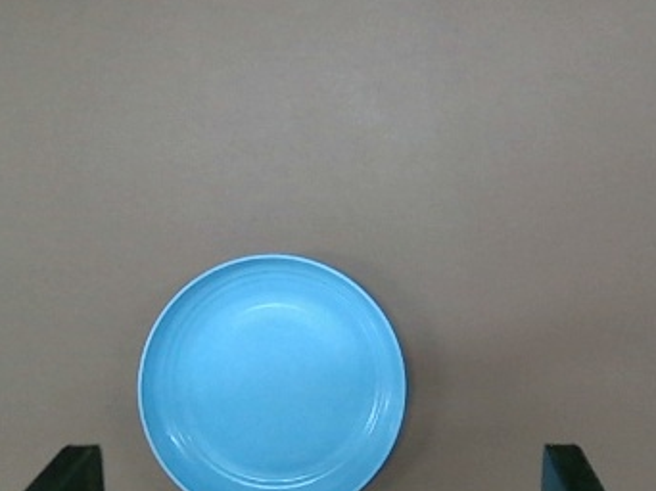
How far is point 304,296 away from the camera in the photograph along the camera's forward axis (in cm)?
57.6

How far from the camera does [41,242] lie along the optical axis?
59.1cm

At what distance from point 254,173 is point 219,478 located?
233 millimetres

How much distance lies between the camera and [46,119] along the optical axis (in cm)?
58.6

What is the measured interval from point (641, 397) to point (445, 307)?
0.166 m

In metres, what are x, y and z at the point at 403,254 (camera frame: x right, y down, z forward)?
(0.059, 0.006, 0.575)

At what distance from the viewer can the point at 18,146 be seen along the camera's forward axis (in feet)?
1.930

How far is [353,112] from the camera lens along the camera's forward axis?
0.572 metres

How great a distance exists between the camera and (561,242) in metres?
0.567

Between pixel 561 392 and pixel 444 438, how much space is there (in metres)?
0.097

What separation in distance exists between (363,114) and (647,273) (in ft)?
0.827

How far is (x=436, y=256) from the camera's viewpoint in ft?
1.882

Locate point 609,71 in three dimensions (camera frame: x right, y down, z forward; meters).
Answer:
(0.219, -0.135, 0.558)

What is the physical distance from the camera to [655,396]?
56.8 cm

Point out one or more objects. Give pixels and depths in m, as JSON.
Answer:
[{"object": "blue plate", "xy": [271, 388], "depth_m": 0.582}]
